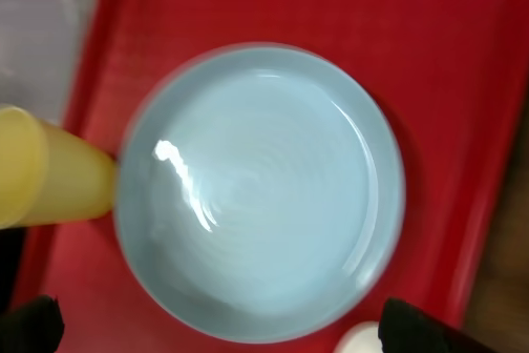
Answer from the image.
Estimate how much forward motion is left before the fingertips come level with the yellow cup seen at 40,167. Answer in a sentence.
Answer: The yellow cup seen at 40,167 is 11.0 cm ahead.
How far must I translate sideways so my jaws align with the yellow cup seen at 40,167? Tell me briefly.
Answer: Roughly 10.3 cm left for the yellow cup seen at 40,167.
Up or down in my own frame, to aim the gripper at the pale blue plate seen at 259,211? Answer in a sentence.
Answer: To aim directly at the pale blue plate seen at 259,211, the end effector must shift, in its own frame, down.
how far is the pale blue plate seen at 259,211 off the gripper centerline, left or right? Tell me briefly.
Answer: Should be 2.7 cm right.
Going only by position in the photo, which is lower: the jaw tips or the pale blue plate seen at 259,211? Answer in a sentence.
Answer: In the photo, the jaw tips appear lower than the pale blue plate seen at 259,211.
